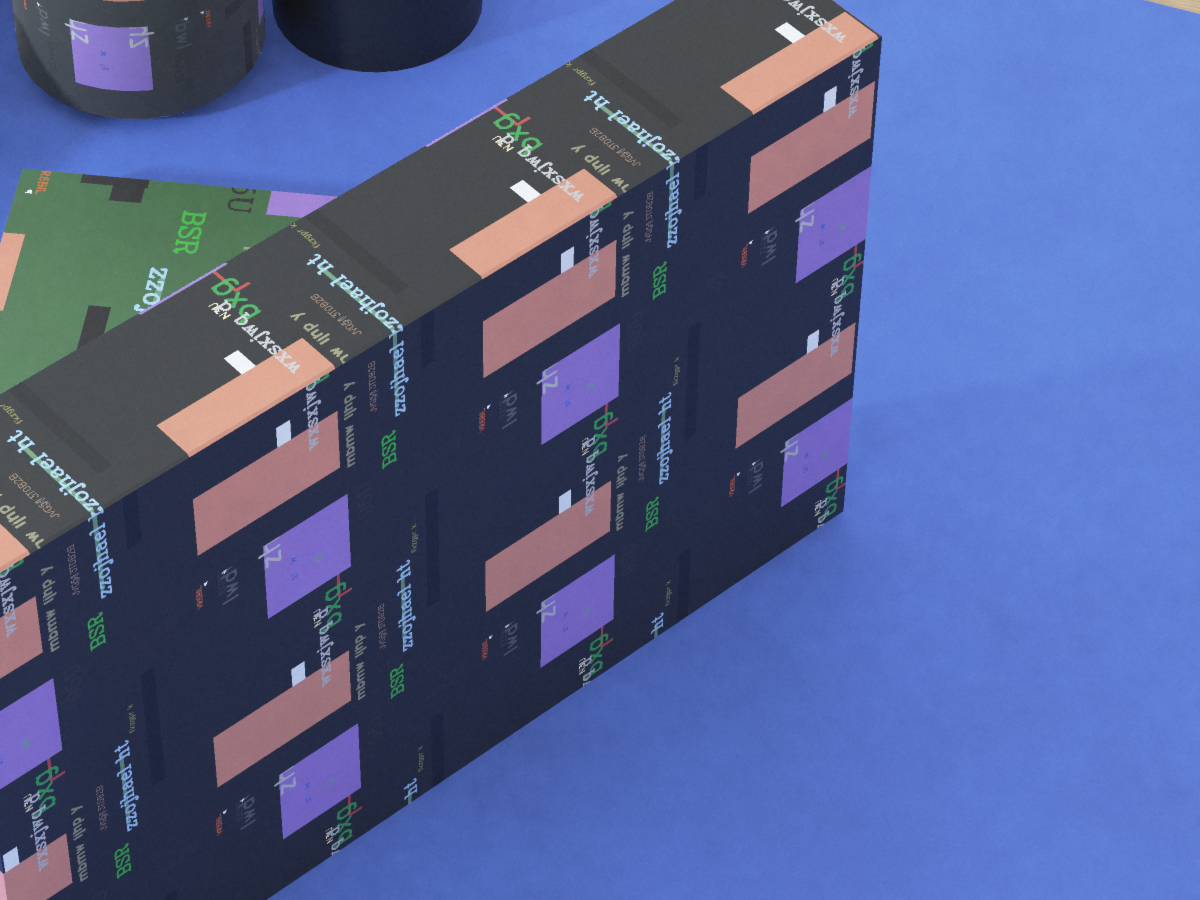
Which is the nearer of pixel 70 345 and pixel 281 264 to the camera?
pixel 281 264

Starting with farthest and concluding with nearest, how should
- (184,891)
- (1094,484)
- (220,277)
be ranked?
(1094,484), (184,891), (220,277)

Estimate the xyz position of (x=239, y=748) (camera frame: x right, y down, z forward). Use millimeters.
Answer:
(-102, 85, 1220)

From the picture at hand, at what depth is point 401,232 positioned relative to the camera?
3.864ft

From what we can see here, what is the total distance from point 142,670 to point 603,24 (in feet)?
1.49

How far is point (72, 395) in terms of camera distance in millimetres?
1135

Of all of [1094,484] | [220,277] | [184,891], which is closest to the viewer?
[220,277]

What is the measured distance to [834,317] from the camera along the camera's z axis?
1311mm

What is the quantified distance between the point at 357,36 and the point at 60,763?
0.42m

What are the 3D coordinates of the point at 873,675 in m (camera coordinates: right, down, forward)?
(0.085, 0.070, 1.342)

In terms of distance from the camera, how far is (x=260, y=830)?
1.25 meters

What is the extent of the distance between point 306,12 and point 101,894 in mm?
413

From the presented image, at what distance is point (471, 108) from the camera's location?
1514 mm

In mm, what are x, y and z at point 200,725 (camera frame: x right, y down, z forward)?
(-111, 77, 1199)

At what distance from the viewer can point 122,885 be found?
48.02 inches

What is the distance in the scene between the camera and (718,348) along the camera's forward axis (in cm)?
127.4

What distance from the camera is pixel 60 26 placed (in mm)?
1476

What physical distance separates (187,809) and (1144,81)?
49.6 cm

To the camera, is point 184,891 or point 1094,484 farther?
point 1094,484

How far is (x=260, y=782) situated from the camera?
4.063 ft

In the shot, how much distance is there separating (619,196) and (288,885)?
0.24 metres

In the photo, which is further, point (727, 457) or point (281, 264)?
point (727, 457)

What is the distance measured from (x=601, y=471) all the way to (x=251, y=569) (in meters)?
0.14
